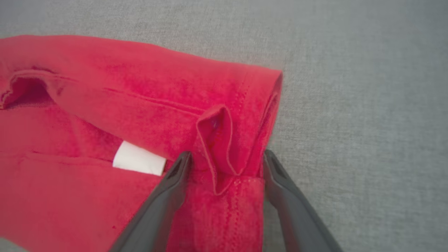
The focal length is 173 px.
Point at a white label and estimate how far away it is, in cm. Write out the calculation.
Position in the image: (139, 162)
Opposite edges: (135, 171), (144, 149)
Size in the image = √((144 - 135)² + (171 - 149)²) = 24 px
Real size ≈ 1.3 cm
Distance from the camera = focal length · real size / size in the image = 173 · 1.3 / 24 = 9.4 cm
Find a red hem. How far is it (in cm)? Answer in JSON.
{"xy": [217, 140], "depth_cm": 9.2}
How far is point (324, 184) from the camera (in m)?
0.086
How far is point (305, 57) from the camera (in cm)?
10.5
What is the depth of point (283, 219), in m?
0.071
